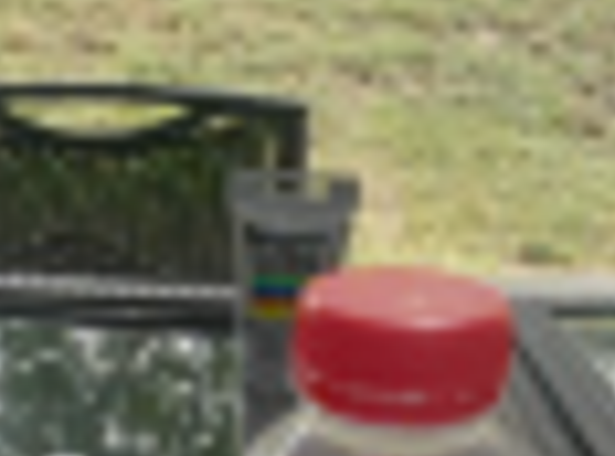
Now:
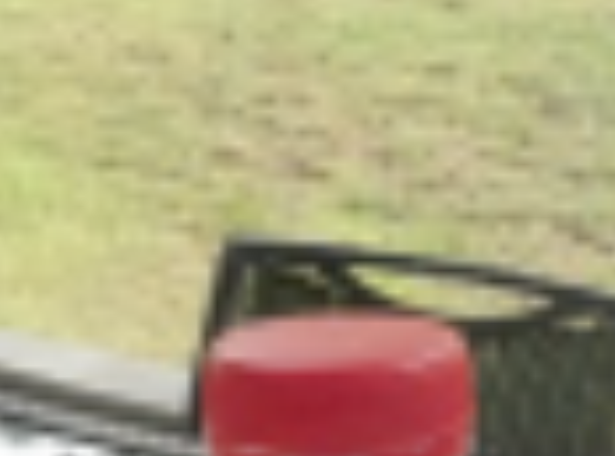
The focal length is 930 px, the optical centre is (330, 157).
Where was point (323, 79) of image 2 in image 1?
out of view
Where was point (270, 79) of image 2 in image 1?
out of view
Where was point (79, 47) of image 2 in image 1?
out of view
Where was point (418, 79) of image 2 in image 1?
out of view
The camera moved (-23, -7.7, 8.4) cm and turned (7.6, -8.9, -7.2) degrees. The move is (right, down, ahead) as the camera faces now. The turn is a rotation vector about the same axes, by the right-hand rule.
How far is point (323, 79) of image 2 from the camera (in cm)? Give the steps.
In image 1: out of view, so can't triangulate
Depth ≈ 387.9 cm
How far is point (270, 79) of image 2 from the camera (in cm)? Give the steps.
In image 1: out of view, so can't triangulate
Depth ≈ 388.0 cm
